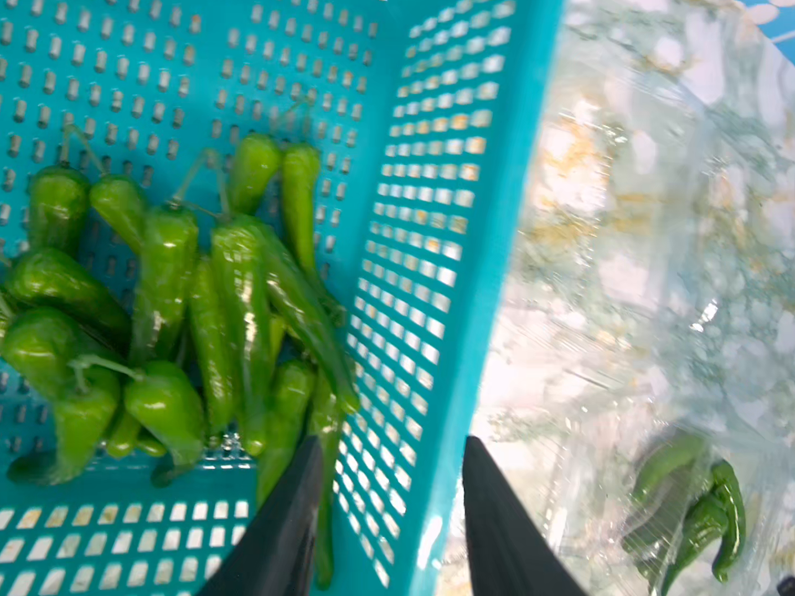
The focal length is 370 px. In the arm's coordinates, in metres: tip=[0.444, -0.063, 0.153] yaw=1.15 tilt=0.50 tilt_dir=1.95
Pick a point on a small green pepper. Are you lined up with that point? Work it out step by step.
Small green pepper: at (295, 376)
Where the gripper would land: (312, 334)
Error right in the picture ≈ -0.008 m
Error up in the picture ≈ -0.022 m
Picture right, in the arm's axes = (cos(yaw), sin(yaw)) = (cos(1.15), sin(1.15)) = (0.408, 0.913)
Picture up, in the arm's axes = (-sin(yaw), cos(yaw)) = (-0.913, 0.408)
Move = error right * picture right + error up * picture up = -0.008 * (0.408, 0.913) + (-0.022) * (-0.913, 0.408) = (0.017, -0.016) m
New position = tip + move = (0.444, -0.063) + (0.017, -0.016) = (0.461, -0.079) m
Length of the move = sqrt(0.017^2 + (-0.016)^2) = 0.023 m
Lined up (within 0.02 m)? 0.023 >= 0.02, so no
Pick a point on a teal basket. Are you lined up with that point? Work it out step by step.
Teal basket: at (158, 39)
Where the gripper would land: (312, 334)
Error right in the picture ≈ -0.066 m
Error up in the picture ≈ 0.138 m
Picture right, in the arm's axes = (cos(yaw), sin(yaw)) = (cos(1.15), sin(1.15)) = (0.408, 0.913)
Picture up, in the arm's axes = (-sin(yaw), cos(yaw)) = (-0.913, 0.408)
Move = error right * picture right + error up * picture up = -0.066 * (0.408, 0.913) + 0.138 * (-0.913, 0.408) = (-0.153, -0.004) m
New position = tip + move = (0.444, -0.063) + (-0.153, -0.004) = (0.291, -0.067) m
Length of the move = sqrt((-0.153)^2 + (-0.004)^2) = 0.153 m
Lined up (within 0.02 m)? 0.153 >= 0.02, so no
